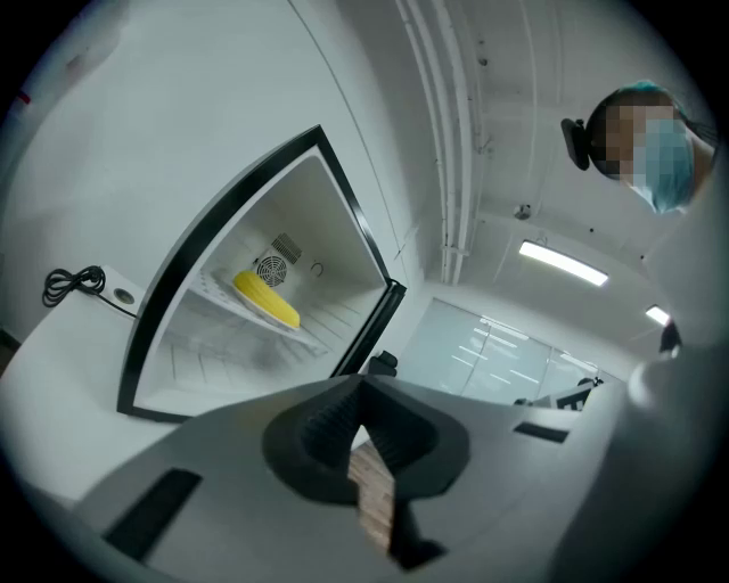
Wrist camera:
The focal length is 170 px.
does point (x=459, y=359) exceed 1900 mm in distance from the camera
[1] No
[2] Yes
[2]

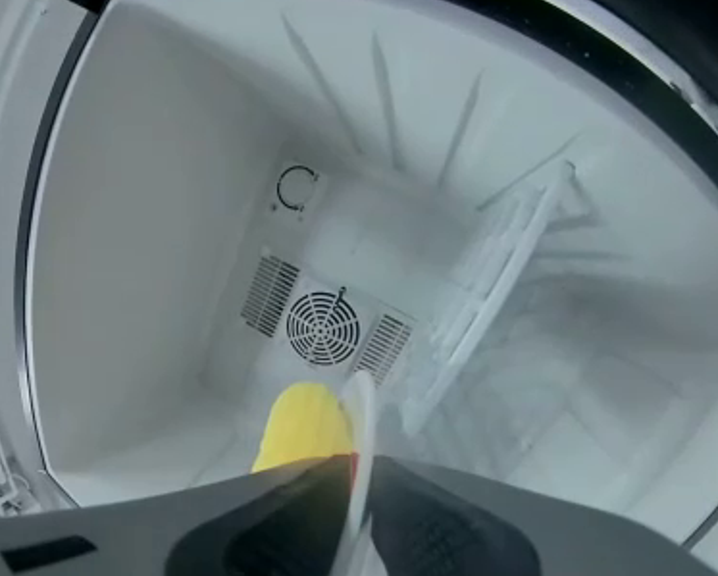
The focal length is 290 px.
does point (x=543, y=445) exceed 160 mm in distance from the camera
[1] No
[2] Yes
[2]

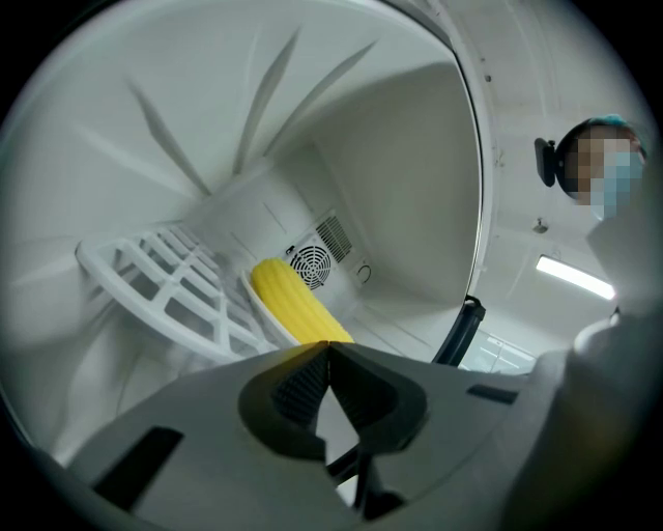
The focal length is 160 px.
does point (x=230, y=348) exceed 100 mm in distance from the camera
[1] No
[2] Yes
[1]

